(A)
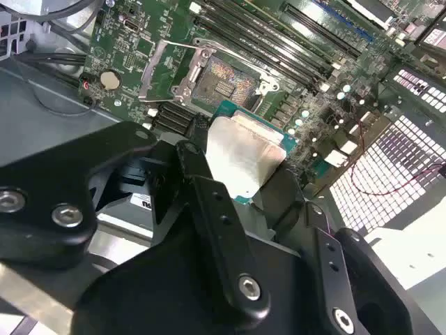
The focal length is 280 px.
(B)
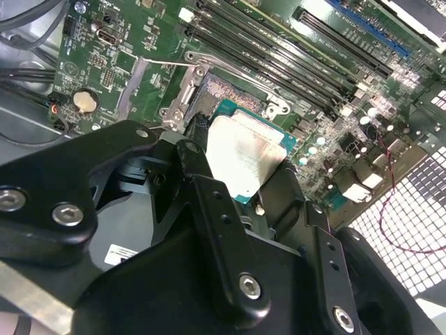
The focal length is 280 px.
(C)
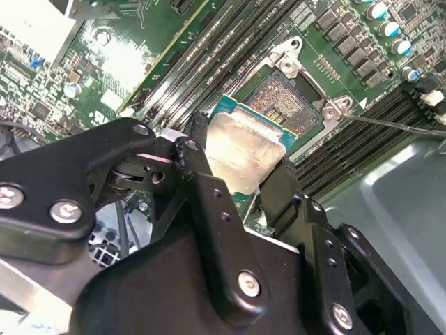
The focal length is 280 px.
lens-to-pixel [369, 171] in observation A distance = 28.5 centimetres
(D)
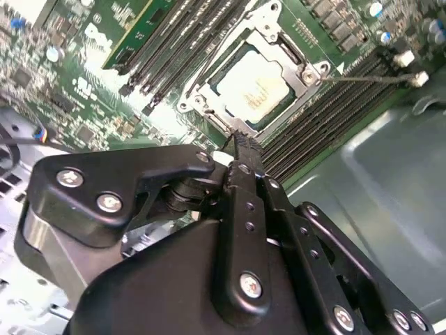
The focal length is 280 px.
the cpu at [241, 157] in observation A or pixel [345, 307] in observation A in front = Pixel [345, 307] in observation A
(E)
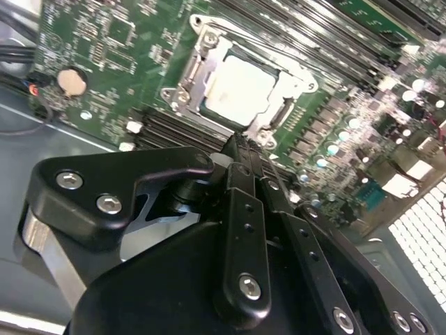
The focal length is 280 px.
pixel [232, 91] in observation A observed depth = 30.2 centimetres
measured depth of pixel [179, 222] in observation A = 9.0 centimetres
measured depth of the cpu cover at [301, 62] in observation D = 19.9 centimetres
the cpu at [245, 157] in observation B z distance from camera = 14.5 centimetres
